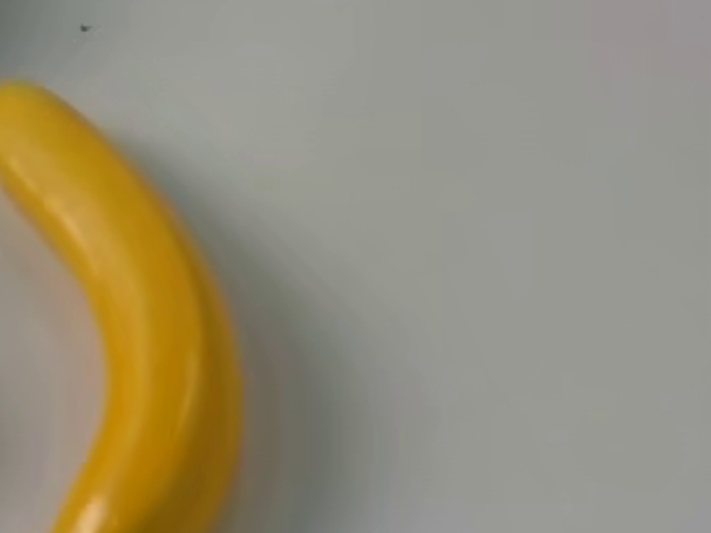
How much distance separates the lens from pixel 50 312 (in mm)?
471

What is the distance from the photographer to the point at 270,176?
50.5cm

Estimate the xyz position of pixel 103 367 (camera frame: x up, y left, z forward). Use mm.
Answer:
(-29, 73, 459)

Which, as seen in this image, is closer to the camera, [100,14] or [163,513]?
[163,513]

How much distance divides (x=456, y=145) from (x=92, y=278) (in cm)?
13.4

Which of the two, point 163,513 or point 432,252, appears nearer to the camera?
point 163,513

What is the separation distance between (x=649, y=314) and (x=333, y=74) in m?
0.14

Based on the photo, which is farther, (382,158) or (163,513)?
(382,158)

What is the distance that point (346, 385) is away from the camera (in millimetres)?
456

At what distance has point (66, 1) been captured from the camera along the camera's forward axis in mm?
558

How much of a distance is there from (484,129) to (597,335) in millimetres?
86

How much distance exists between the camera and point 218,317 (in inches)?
17.14

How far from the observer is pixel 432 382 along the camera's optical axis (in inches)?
18.00

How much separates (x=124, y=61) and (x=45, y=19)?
3.7cm

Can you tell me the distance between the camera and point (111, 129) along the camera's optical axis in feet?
1.69

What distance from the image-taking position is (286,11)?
0.55 metres

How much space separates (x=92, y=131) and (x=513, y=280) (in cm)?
13.5

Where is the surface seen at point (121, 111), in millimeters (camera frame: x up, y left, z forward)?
(52, 78, 523)

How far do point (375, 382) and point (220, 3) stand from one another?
169 mm

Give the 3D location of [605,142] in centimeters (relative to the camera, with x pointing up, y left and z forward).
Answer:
(4.0, -8.0, 51.6)

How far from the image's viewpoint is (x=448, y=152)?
0.51m
